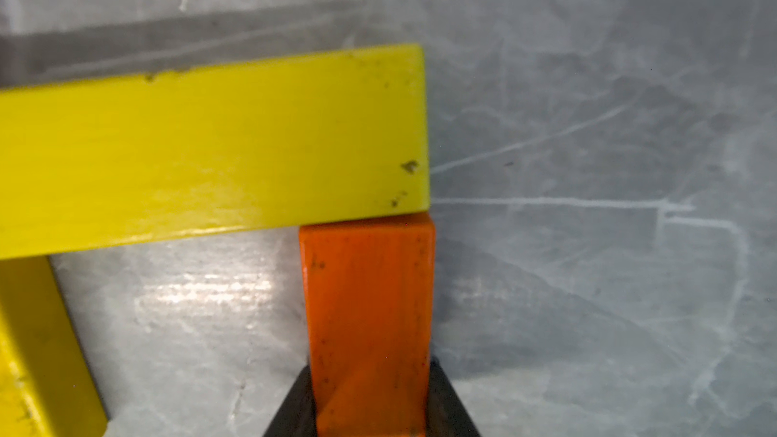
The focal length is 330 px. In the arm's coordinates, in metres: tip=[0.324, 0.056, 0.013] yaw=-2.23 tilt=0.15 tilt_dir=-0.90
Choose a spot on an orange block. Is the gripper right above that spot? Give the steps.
Orange block: at (367, 260)
Where the gripper would land: (374, 382)
Error right in the picture ≈ -0.002 m
Error up in the picture ≈ 0.044 m
Picture right, in the arm's axes = (cos(yaw), sin(yaw)) = (cos(-2.23), sin(-2.23)) = (-0.612, -0.790)
Picture up, in the arm's axes = (-sin(yaw), cos(yaw)) = (0.790, -0.612)
Move = error right × picture right + error up × picture up = -0.002 × (-0.612, -0.790) + 0.044 × (0.790, -0.612) = (0.036, -0.025) m
Goal = tip + move = (0.324, 0.056) + (0.036, -0.025) = (0.360, 0.031) m
Length of the move = √(0.036² + (-0.025)²) = 0.044 m
Lined up (within 0.02 m)? 0.044 ≥ 0.02, so no
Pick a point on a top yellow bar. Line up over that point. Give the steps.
Top yellow bar: at (283, 141)
Where the gripper would land: (374, 382)
Error right in the picture ≈ -0.018 m
Error up in the picture ≈ 0.068 m
Picture right, in the arm's axes = (cos(yaw), sin(yaw)) = (cos(-2.23), sin(-2.23)) = (-0.612, -0.790)
Picture up, in the arm's axes = (-sin(yaw), cos(yaw)) = (0.790, -0.612)
Move = error right × picture right + error up × picture up = -0.018 × (-0.612, -0.790) + 0.068 × (0.790, -0.612) = (0.065, -0.027) m
Goal = tip + move = (0.324, 0.056) + (0.065, -0.027) = (0.389, 0.029) m
Length of the move = √(0.065² + (-0.027)²) = 0.070 m
Already lined up (within 0.02 m)? 0.070 ≥ 0.02, so no
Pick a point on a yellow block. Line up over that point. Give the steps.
Yellow block: at (9, 405)
Where the gripper would land: (374, 382)
Error right in the picture ≈ -0.088 m
Error up in the picture ≈ 0.009 m (measured in the arm's xy plane; from this camera angle, the point appears below the landing spot)
Picture right, in the arm's axes = (cos(yaw), sin(yaw)) = (cos(-2.23), sin(-2.23)) = (-0.612, -0.790)
Picture up, in the arm's axes = (-sin(yaw), cos(yaw)) = (0.790, -0.612)
Move = error right × picture right + error up × picture up = -0.088 × (-0.612, -0.790) + 0.009 × (0.790, -0.612) = (0.061, 0.064) m
Goal = tip + move = (0.324, 0.056) + (0.061, 0.064) = (0.385, 0.120) m
Length of the move = √(0.061² + 0.064²) = 0.088 m
Already lined up (within 0.02 m)? 0.088 ≥ 0.02, so no
